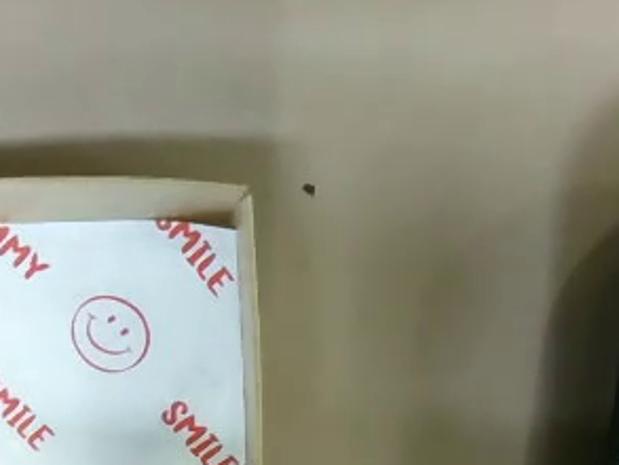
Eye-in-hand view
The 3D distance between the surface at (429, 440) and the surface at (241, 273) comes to 2.3 inches.
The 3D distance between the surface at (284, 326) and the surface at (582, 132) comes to 3.0 inches.
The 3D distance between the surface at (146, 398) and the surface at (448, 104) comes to 3.5 inches.
